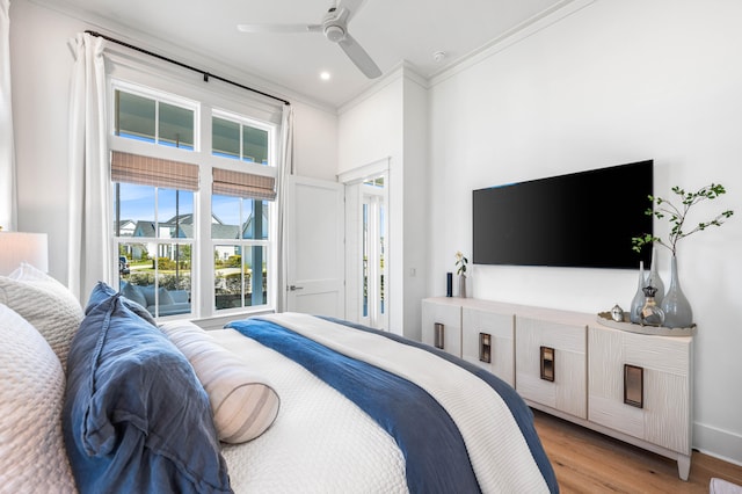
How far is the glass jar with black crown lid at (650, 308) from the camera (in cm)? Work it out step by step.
Endpoints: (651, 285), (651, 326)
Physical size ≈ 23.7 cm
Size in the image = 326 − 285 = 41 px
Focal length ≈ 330 px
Distance = focal length × physical size ÷ size in the image = 330 × 23.7 ÷ 41 = 190.8 cm
